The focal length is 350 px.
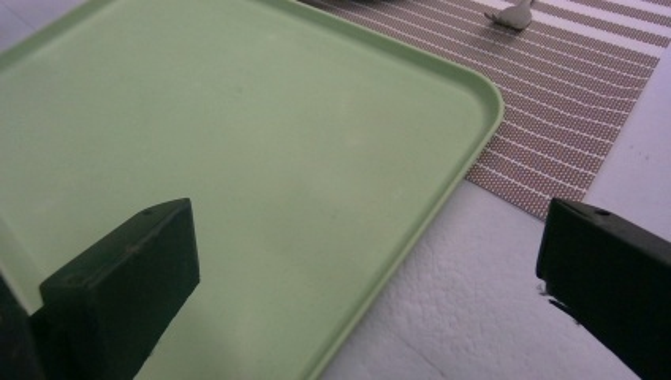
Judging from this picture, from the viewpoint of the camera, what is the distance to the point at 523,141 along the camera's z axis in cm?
20.3

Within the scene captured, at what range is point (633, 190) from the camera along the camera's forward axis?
0.595 feet

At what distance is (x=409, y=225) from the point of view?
0.607 ft

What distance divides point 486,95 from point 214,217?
0.597 ft

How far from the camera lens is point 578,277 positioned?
0.080 metres

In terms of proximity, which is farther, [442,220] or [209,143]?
[209,143]

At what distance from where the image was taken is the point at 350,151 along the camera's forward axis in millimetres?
214

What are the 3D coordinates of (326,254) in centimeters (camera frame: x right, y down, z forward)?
(-0.4, 3.4, 18.3)

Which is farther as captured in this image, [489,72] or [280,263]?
[489,72]

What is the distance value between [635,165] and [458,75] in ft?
0.364

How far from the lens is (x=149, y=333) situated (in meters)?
0.070

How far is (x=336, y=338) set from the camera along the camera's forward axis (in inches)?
6.20

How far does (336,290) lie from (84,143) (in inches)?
8.39

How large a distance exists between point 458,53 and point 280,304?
8.20 inches

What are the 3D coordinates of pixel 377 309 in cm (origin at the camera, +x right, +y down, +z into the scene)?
(2.1, 5.9, 16.8)

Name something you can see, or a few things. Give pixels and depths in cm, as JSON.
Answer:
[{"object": "tray floor", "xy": [238, 159], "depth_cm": 22.3}]

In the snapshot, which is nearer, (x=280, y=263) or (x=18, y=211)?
(x=280, y=263)

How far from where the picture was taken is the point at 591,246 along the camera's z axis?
0.076 m
